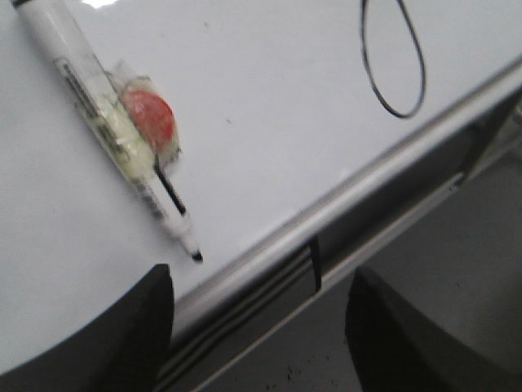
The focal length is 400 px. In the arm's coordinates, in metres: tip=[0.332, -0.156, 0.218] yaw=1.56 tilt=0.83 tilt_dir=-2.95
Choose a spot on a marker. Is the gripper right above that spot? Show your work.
Marker: at (57, 33)
Going straight down, the gripper lands at: (329, 370)
Offset right in the image ≈ -0.068 m
Offset up in the image ≈ 0.083 m
Image right, in the arm's axes = (cos(yaw), sin(yaw)) = (cos(1.56), sin(1.56)) = (0.011, 1.000)
Image up, in the arm's axes = (-sin(yaw), cos(yaw)) = (-1.000, 0.011)
Move = offset right × image right + offset up × image up = -0.068 × (0.011, 1.000) + 0.083 × (-1.000, 0.011) = (-0.084, -0.067) m
Target = tip + move = (0.332, -0.156) + (-0.084, -0.067) = (0.248, -0.223) m
Distance to move = √((-0.084)² + (-0.067)²) = 0.107 m
Lined up (within 0.02 m)? 0.107 ≥ 0.02, so no
